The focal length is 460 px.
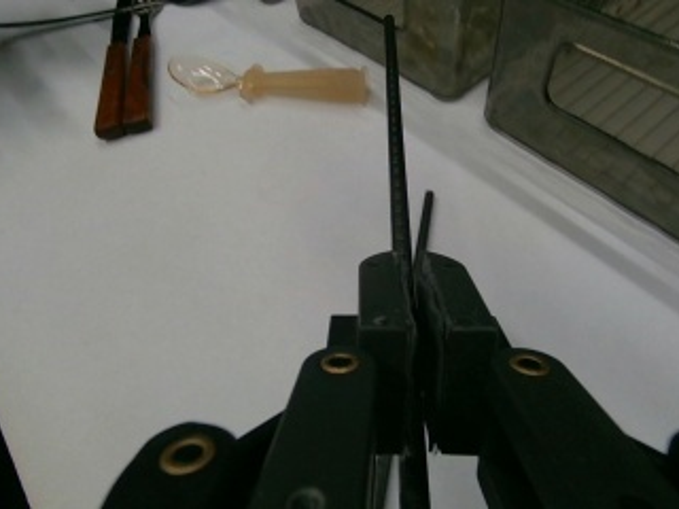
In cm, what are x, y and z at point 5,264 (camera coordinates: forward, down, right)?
(24.4, 0.5, -17.2)

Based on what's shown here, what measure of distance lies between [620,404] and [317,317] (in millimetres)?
119

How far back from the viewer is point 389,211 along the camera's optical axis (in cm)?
22.3

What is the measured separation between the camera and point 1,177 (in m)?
0.285

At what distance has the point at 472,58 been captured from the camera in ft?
0.809

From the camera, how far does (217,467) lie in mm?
54

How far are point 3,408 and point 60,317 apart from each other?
0.043 m

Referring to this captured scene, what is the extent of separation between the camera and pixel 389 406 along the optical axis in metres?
0.076

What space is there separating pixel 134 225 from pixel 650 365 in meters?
0.241

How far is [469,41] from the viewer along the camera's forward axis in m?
0.237

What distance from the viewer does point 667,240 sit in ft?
0.628

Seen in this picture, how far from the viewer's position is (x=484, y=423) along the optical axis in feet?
0.237

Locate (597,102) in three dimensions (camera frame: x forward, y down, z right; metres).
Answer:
(0.241, -0.082, 0.139)

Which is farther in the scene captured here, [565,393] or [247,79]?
[247,79]

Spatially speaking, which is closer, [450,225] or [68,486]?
[68,486]

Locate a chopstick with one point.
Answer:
(395, 147)

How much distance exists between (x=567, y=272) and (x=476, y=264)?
1.48 inches
